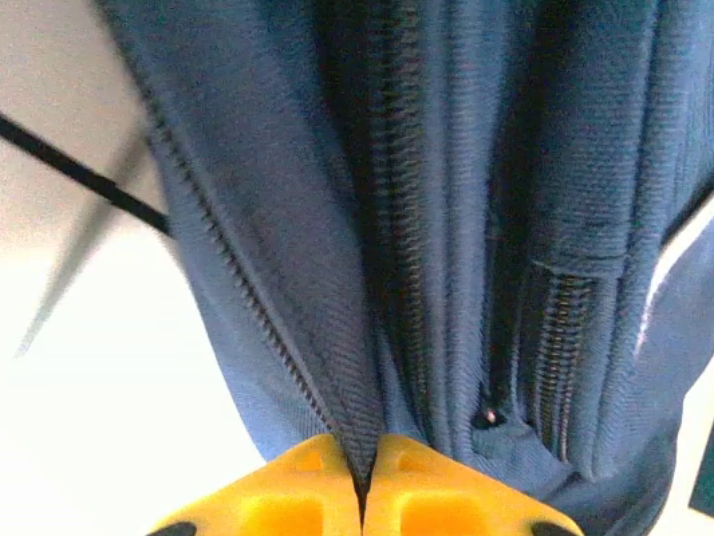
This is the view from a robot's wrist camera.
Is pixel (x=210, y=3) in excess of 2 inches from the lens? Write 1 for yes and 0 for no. 1
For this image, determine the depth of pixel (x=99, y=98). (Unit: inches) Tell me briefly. Somewhere near 4.2 inches.
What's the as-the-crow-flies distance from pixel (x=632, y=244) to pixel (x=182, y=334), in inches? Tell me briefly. ~4.2 inches
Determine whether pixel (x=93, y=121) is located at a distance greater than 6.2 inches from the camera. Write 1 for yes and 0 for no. 0
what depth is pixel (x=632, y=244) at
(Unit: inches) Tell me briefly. Depth: 4.2 inches.
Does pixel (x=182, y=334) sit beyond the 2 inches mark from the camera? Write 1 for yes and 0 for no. 1
